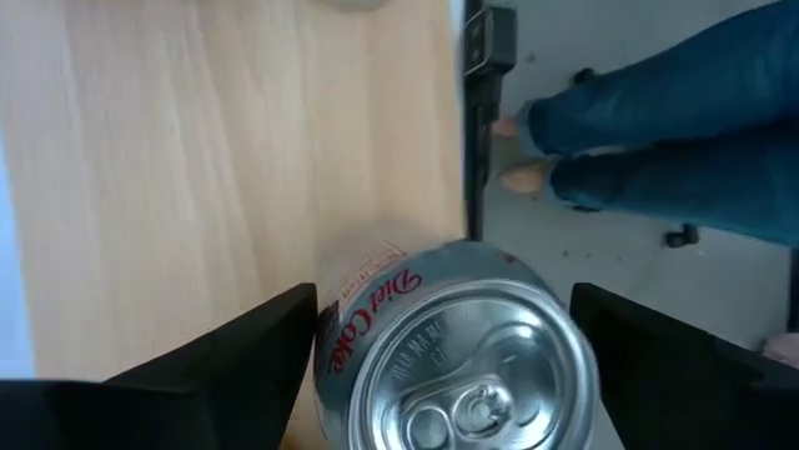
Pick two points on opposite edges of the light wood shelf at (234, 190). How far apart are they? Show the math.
Real size: about 19.2 cm
Edges: (9, 190), (461, 190)
Size in the image = 461 - 9 = 452 px
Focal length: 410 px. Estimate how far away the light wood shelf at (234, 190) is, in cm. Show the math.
Depth = focal length * real size / size in the image = 410 * 19.2 / 452 = 17.4 cm
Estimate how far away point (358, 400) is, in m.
0.08
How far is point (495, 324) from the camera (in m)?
0.08
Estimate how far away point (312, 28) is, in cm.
18.5
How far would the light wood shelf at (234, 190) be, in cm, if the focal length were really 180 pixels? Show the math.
Depth = focal length * real size / size in the image = 180 * 19.2 / 452 = 7.6 cm
